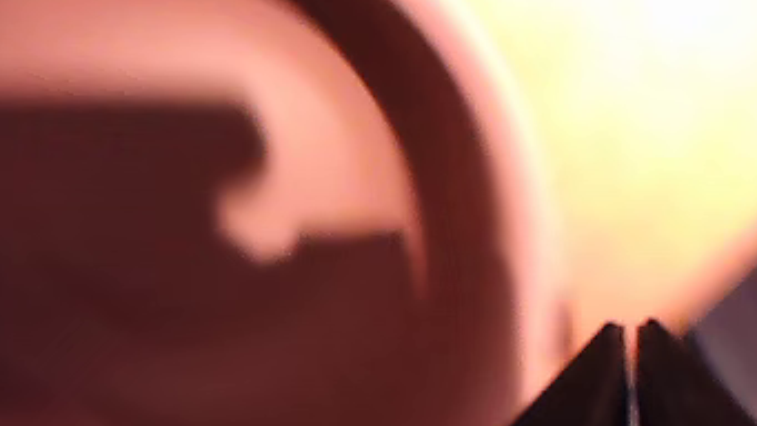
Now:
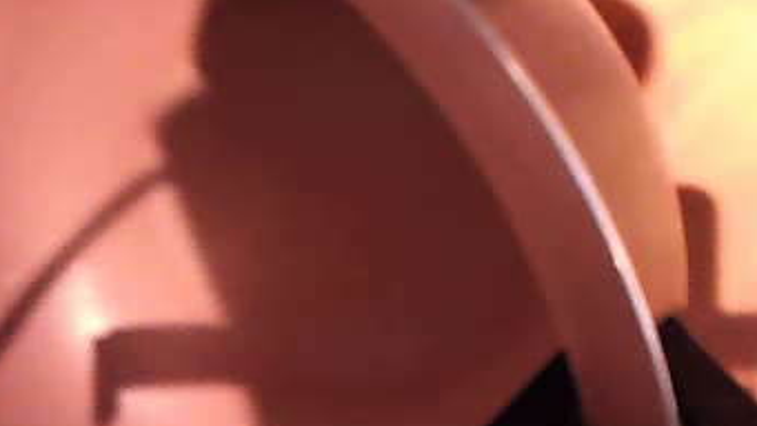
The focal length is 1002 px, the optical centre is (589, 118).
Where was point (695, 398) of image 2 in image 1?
on the gripper
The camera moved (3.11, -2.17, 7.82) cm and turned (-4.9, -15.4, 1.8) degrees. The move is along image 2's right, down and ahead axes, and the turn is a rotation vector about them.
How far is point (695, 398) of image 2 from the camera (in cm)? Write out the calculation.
Same point in image 1: it moves with the camera, so can't triangulate
Depth by eye: about 10.6 cm
